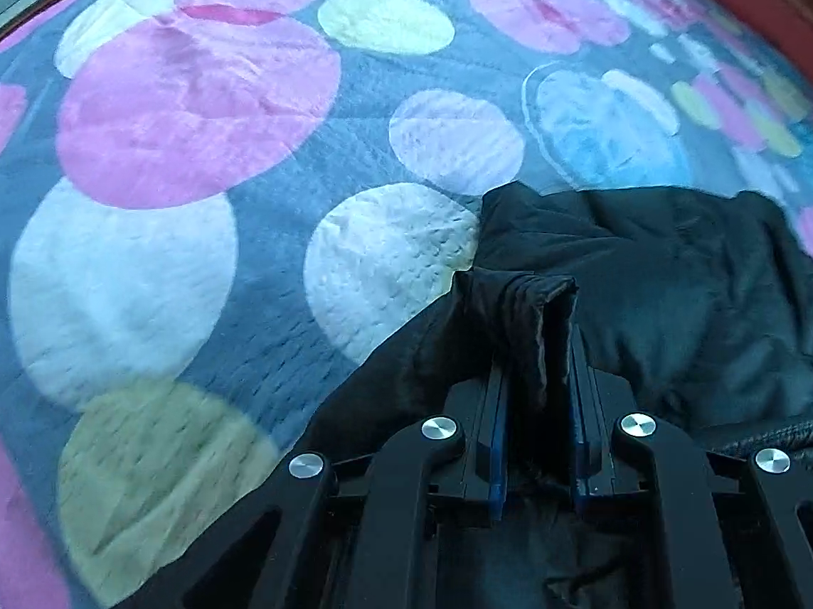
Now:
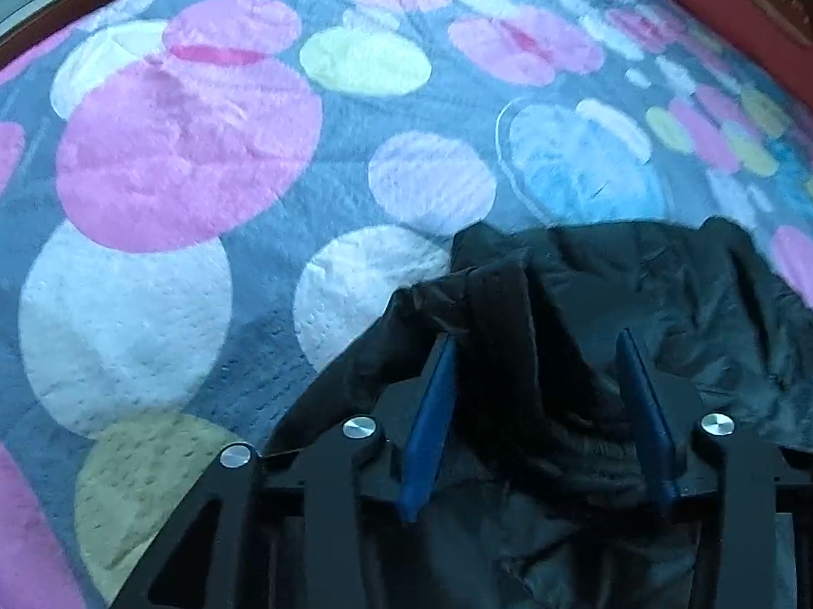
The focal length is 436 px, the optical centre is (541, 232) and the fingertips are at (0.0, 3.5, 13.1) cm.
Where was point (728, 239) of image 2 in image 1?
[761, 212]
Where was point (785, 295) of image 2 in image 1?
out of view
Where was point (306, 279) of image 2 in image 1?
[319, 237]
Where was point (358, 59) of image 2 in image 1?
[378, 20]
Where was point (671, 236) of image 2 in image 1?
[706, 205]
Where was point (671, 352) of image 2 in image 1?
[719, 328]
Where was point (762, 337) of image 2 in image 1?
[796, 315]
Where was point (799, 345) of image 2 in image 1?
out of view
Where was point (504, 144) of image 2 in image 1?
[531, 107]
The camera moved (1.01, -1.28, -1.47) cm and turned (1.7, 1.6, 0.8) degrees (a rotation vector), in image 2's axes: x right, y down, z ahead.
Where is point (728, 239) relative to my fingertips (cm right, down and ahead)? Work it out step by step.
In image 1: (761, 212)
Lens distortion: too large to triangulate
Depth ≈ 28.5 cm
Right of the camera ≈ 13.0 cm
Down from the camera ≈ 0.5 cm
Offset = (right, down, depth) - fingertips = (13.0, 0.5, 28.5) - (0.0, 3.5, 13.1) = (13.0, -3.0, 15.4) cm
Between the fingers? no
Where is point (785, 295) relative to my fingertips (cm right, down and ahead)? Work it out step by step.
In image 1: out of view, so can't triangulate
Depth ≈ 30.1 cm
Right of the camera ≈ 19.1 cm
Down from the camera ≈ 4.9 cm
Offset = (right, down, depth) - fingertips = (19.1, 4.9, 30.1) - (0.0, 3.5, 13.1) = (19.1, 1.4, 17.0) cm
Between the fingers? no
